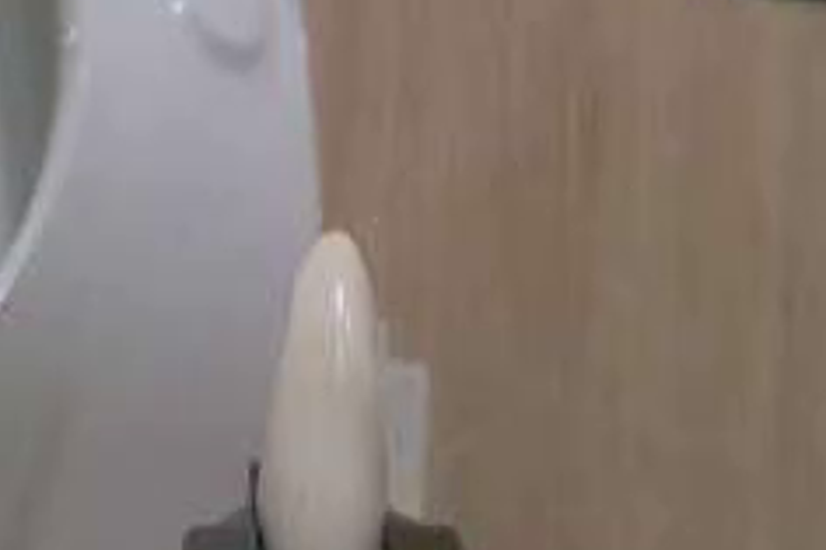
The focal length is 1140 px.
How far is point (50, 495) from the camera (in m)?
0.284
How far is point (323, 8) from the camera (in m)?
0.845
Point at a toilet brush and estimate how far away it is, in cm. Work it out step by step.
Position in the image: (327, 404)
Edge pixels: (260, 462), (386, 462)
Size in the image = 386 − 260 = 126 px
Real size ≈ 2.1 cm
Distance from the camera = focal length × real size ÷ size in the image = 1140 × 2.1 ÷ 126 = 19.0 cm
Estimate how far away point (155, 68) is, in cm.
31.8
